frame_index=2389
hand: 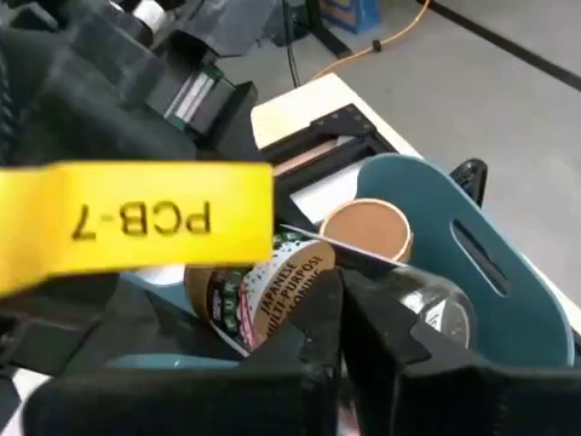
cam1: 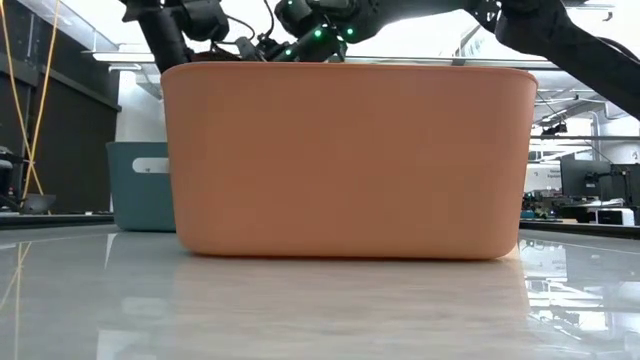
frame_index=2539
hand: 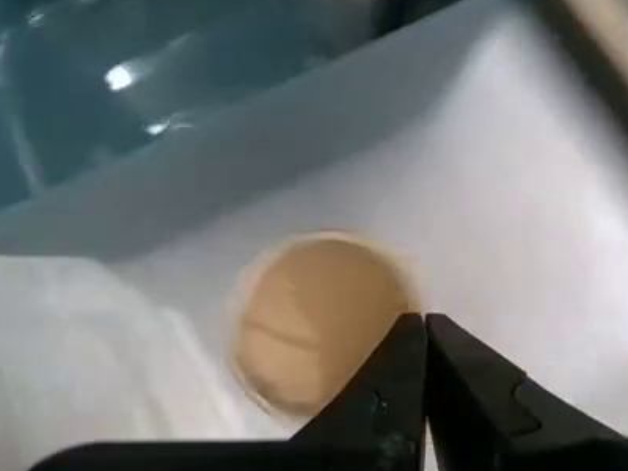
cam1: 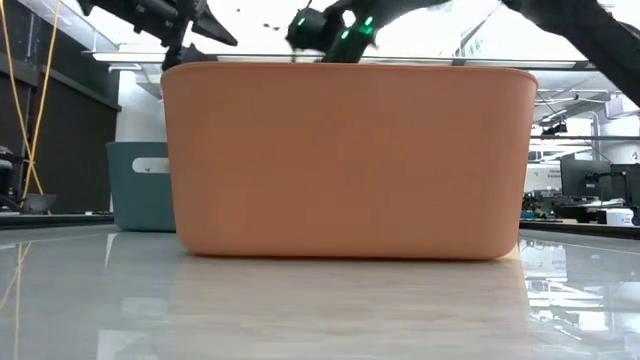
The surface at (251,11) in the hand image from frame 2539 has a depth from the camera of 29 cm.
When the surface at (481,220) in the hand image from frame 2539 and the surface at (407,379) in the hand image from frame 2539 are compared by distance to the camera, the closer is the surface at (407,379) in the hand image from frame 2539.
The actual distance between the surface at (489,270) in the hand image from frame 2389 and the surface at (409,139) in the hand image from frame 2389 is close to 150 cm.
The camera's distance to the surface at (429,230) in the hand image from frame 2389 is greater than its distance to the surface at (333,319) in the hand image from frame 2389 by 21 cm.
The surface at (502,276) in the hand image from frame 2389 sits 23 cm from the camera.
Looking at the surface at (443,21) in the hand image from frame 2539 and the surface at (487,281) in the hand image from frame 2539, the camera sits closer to the surface at (443,21) in the hand image from frame 2539.
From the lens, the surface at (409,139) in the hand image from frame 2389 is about 164 cm away.
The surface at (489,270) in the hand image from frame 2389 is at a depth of 24 cm.
